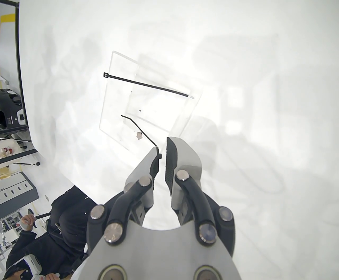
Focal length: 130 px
The distance between the lens and the point at (219, 139) is 5.6 inches.
The point at (248, 240) lies at roughly 6.3 inches from the camera.
Comparing the point at (217, 179) and the point at (84, 119), the smaller distance from the camera belongs to the point at (217, 179).
Of the point at (68, 173) and the point at (186, 135), the one in front from the camera's view is the point at (186, 135).
From the viewpoint of this photo, the point at (242, 249) is 6.7 inches away.
Going straight from the point at (84, 119) to the point at (217, 179) covers 9.8 inches.
